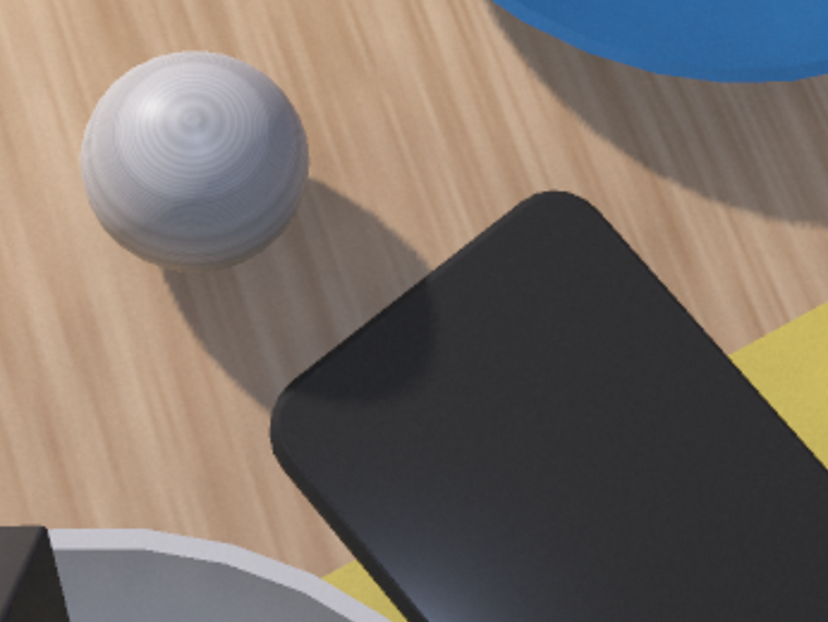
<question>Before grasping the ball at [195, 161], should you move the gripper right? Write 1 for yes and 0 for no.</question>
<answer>0</answer>
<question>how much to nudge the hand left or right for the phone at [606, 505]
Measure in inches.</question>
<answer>0.4 right</answer>
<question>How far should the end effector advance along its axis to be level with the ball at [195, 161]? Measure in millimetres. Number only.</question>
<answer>116</answer>
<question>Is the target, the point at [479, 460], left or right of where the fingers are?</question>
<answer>left</answer>
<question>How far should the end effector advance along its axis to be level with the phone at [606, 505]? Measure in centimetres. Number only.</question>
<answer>10.6</answer>
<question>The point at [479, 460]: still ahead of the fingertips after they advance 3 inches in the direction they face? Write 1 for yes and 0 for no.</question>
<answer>1</answer>
